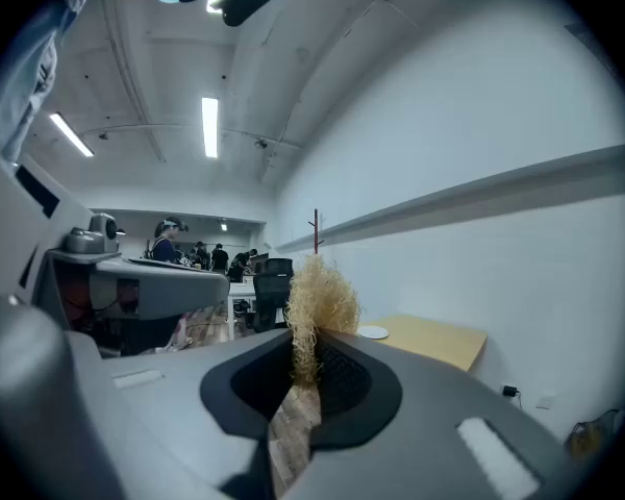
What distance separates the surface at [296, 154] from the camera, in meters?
2.595 meters
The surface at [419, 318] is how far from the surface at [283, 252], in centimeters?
277.2 centimeters
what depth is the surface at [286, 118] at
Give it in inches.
73.4 inches
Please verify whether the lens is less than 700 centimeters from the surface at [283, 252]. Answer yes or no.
yes
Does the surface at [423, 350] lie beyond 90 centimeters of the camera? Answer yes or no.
no
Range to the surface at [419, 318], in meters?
0.854 meters
